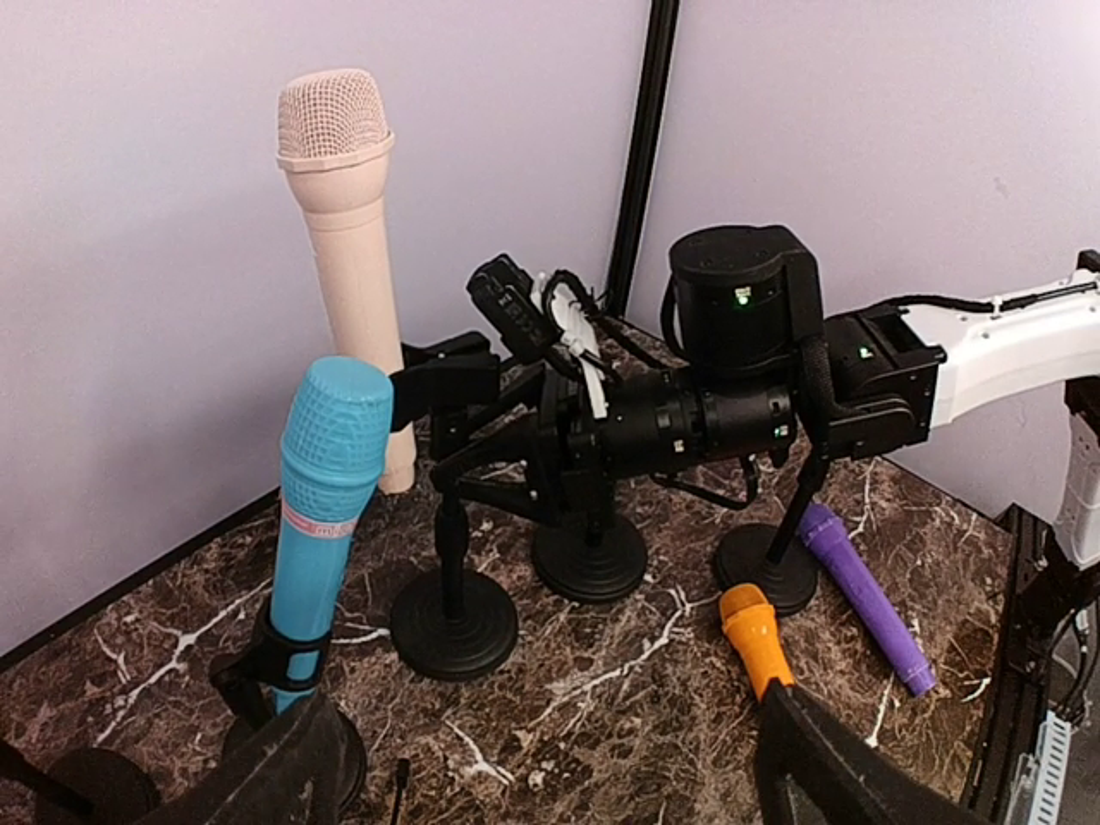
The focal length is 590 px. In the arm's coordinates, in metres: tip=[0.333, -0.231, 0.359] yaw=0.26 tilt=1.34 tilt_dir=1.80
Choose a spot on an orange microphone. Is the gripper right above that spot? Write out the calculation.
Orange microphone: pixel (750, 628)
Spot straight below the gripper: below the image
Error right in the image ≈ 0.207 m
Error up in the image ≈ 0.215 m
Image right, in the arm's axes = (cos(yaw), sin(yaw)) = (cos(0.26), sin(0.26)) = (0.966, 0.257)
Image up, in the arm's axes = (-sin(yaw), cos(yaw)) = (-0.257, 0.966)
Move = error right × image right + error up × image up = 0.207 × (0.966, 0.257) + 0.215 × (-0.257, 0.966) = (0.145, 0.261) m
New position = tip + move = (0.333, -0.231) + (0.145, 0.261) = (0.478, 0.030) m
Distance to move = √(0.145² + 0.261²) = 0.299 m
Lined up (within 0.02 m)? 0.299 ≥ 0.02, so no
